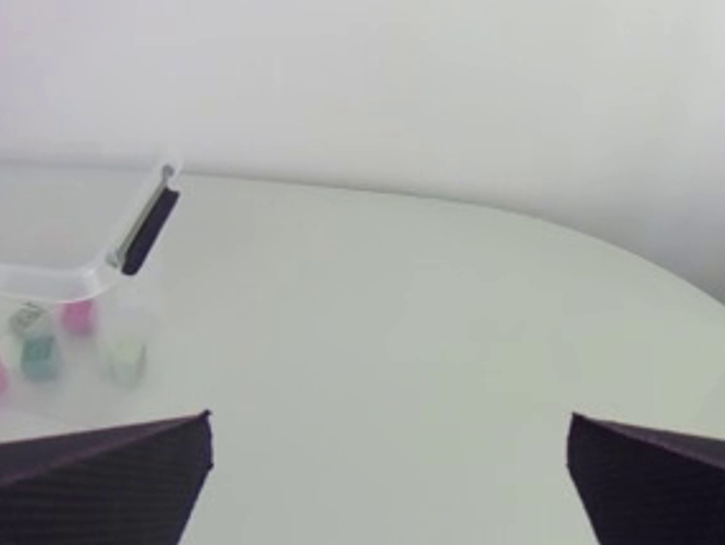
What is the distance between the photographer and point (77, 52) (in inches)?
26.34

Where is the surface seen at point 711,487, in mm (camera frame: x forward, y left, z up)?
(58, -43, -27)

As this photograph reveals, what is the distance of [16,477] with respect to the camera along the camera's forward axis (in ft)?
0.169

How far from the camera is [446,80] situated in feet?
2.271

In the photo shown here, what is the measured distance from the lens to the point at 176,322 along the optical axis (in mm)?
538

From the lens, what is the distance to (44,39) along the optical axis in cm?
65.5

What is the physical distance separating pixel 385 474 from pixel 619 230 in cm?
58.0

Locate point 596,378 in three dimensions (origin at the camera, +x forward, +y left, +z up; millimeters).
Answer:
(533, -231, -105)

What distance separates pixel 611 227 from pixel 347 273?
0.438m

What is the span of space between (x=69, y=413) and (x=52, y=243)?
0.549ft

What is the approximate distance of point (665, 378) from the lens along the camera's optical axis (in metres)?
0.541

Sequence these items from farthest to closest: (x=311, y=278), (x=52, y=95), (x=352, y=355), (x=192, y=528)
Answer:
1. (x=52, y=95)
2. (x=311, y=278)
3. (x=352, y=355)
4. (x=192, y=528)

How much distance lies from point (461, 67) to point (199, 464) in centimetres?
66.9

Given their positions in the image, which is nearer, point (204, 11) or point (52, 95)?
point (204, 11)

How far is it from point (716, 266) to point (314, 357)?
723 mm

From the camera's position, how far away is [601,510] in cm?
8.7

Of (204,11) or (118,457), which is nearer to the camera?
(118,457)

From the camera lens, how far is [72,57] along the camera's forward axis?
67.4 centimetres

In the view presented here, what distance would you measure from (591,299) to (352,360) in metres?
0.301

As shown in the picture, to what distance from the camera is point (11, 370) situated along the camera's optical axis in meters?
0.394

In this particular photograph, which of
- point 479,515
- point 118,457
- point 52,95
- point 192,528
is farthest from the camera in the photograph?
point 52,95

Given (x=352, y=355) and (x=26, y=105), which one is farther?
(x=26, y=105)

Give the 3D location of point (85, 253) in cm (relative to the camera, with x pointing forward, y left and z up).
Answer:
(50.7, 26.4, 1.9)
